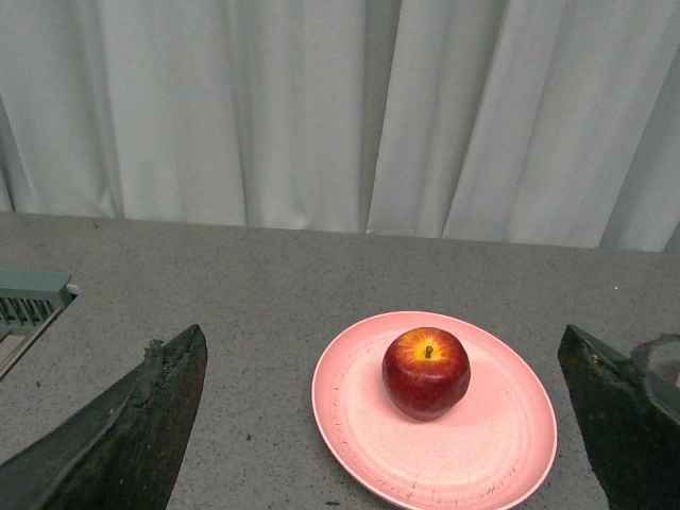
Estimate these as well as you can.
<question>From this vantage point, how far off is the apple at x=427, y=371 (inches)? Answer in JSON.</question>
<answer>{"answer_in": 14.4}</answer>
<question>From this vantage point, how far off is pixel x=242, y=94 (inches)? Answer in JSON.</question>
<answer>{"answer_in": 23.6}</answer>
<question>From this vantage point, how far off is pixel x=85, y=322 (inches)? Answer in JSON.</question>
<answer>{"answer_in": 19.8}</answer>
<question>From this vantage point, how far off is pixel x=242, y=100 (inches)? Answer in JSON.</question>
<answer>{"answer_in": 23.8}</answer>
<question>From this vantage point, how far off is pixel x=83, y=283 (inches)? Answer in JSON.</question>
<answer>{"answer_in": 22.4}</answer>
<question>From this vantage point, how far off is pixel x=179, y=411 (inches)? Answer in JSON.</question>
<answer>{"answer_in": 3.3}</answer>
